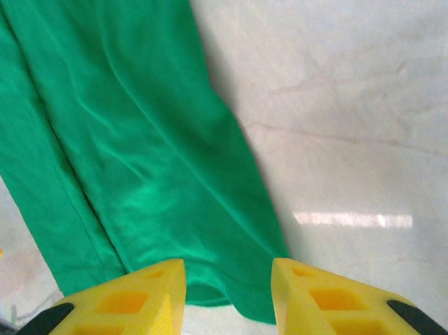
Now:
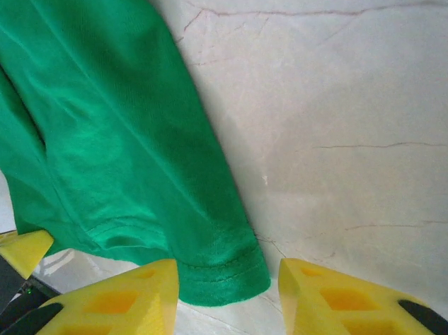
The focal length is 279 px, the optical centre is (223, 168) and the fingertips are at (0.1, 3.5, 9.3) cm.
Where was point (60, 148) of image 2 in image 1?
[121, 201]
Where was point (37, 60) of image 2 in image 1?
[117, 133]
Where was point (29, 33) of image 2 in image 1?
[115, 115]
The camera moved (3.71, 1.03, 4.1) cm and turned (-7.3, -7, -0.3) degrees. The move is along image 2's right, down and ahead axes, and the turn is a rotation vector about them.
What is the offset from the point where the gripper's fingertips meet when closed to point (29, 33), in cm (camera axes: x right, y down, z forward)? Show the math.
Match in image 1: (115, 115)
Lens distortion: small
Without the rotation = (115, 115) rotated by (7.3, 7, 0.3) degrees = (150, 79)
Shift in x = 150 − 29 = 121 px
Pixels from centre = 150 − 223 = -73 px
Depth = (focal length × move right − pixels from centre × move ahead) / shift = (279 × 3.71 − (-73) × 4.1) / 121 = (1035.09 − (-299.3)) / 121 = 1334.39 / 121 = 11.0 cm
Right of the camera = (x − centre x) × depth / focal length = (29 − 223) × 11.0 / 279 = -7.6 cm
Down from the camera = (y − centre y) × depth / focal length = (33 − 168) × 11.0 / 279 = -5.3 cm
Offset = (right, down, depth) − fingertips = (-7.6, -5.3, 11.0) − (0.1, 3.5, 9.3) = (-7.7, -8.8, 1.7) cm
Would closing now pinch that exact spot? no
